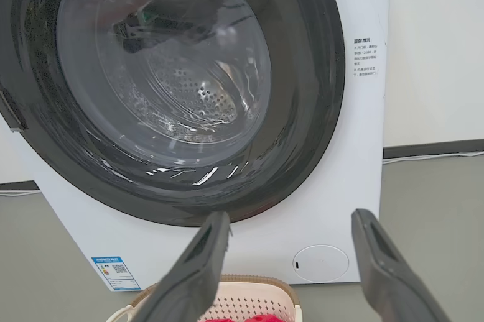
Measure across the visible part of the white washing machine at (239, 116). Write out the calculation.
Physical size ≈ 56.7 cm
Edge pixels: (2, 116), (382, 116)
Size in pixels = 382 - 2 = 380 px
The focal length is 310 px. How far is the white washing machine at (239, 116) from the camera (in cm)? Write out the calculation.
Depth = focal length × physical size / size in pixels = 310 × 56.7 / 380 = 46.3 cm
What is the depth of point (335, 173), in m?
0.515
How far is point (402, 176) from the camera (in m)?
1.028
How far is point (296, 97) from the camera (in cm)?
43.4
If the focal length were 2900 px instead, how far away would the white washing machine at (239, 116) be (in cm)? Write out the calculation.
Depth = focal length × physical size / size in pixels = 2900 × 56.7 / 380 = 432.7 cm
